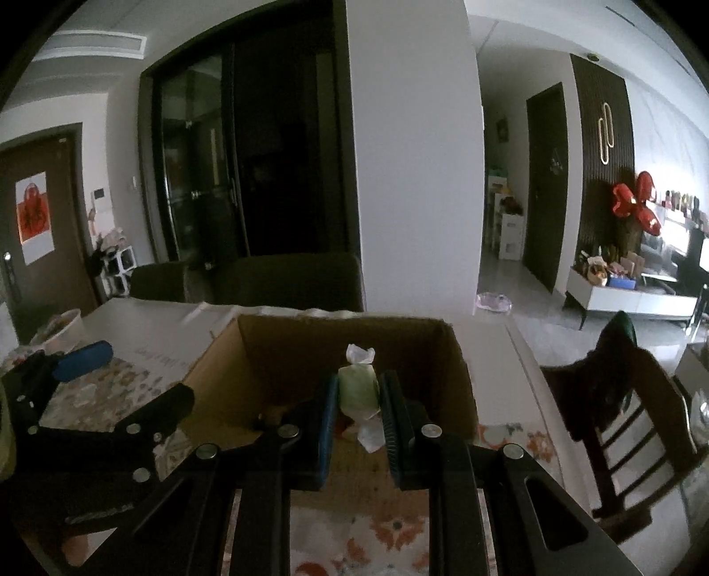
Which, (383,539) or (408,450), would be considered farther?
(383,539)

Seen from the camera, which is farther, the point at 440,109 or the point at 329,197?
the point at 329,197

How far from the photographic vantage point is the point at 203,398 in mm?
212

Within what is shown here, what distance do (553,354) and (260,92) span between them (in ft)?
7.853

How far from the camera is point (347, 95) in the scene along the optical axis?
967 mm

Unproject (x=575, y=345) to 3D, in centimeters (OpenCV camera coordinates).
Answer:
(152.8, 28.4, 147.0)

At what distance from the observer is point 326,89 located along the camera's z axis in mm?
1071

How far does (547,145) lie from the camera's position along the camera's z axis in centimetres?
193.9

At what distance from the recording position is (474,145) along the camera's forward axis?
39.06 inches

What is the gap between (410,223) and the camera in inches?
47.83

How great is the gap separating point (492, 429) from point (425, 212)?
106.9cm

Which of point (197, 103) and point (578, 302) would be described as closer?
point (197, 103)

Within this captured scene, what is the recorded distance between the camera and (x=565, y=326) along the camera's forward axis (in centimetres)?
170.0

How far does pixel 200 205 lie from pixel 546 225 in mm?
3077

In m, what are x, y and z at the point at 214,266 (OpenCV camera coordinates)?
(-0.990, -0.265, 1.674)

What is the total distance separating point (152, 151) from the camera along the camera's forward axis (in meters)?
1.280

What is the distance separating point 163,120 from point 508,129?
3877mm

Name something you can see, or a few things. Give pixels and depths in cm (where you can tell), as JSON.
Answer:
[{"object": "wooden chair", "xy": [662, 391]}, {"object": "pale green wrapped snack", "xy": [358, 390], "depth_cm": 12.7}]
